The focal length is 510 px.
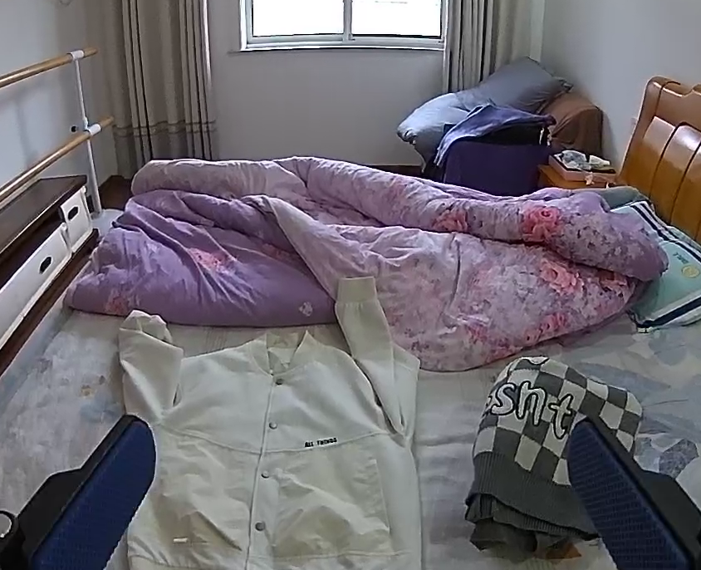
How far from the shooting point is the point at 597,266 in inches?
46.07

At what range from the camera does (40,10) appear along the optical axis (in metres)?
2.532

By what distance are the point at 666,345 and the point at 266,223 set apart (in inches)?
46.84

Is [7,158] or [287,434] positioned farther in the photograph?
[7,158]

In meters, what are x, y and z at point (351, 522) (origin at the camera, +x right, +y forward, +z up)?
(0.001, 0.731, -0.376)

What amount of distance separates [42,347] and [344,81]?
319.5cm

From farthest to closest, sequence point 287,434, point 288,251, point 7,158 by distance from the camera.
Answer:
point 7,158
point 288,251
point 287,434

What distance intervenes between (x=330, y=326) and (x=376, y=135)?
295.9 cm

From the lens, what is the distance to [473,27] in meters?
3.427

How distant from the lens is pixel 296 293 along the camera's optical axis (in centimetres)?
123.6

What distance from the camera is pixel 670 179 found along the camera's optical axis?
70.63 inches

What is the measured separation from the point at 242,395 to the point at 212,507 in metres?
0.289

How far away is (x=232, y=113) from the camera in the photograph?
375.0cm

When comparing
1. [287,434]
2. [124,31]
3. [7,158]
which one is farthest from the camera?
[124,31]

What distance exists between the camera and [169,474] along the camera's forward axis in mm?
795

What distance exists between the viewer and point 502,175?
2.782m

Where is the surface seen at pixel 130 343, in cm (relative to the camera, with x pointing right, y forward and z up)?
(-50.6, 107.0, -13.5)

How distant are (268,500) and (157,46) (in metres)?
3.653

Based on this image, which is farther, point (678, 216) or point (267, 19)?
point (267, 19)

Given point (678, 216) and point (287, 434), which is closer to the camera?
point (287, 434)

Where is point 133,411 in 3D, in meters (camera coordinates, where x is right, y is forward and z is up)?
(-0.441, 0.926, -0.256)

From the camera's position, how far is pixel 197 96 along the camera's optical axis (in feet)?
11.690

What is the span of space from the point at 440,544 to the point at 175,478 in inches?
18.10
